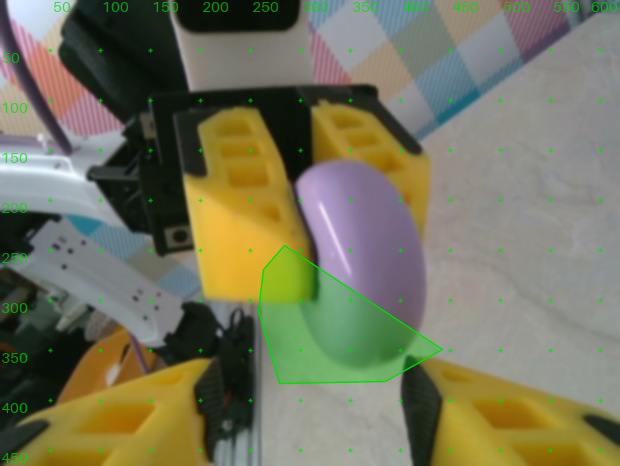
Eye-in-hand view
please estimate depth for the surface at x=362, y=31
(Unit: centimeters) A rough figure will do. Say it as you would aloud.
sixty-three centimetres
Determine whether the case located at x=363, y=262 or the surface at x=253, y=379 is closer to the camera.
the case located at x=363, y=262
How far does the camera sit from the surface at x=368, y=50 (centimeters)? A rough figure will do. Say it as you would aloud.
sixty-four centimetres
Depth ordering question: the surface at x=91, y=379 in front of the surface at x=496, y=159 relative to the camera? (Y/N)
N
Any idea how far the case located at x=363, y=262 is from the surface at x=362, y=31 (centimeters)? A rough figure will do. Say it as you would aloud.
sixty-six centimetres
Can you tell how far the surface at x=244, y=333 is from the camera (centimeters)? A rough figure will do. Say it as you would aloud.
sixty-two centimetres
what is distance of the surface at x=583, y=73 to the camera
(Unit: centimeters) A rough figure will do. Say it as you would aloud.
fifty-two centimetres
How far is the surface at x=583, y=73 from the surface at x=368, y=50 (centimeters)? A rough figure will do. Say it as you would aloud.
thirty-two centimetres
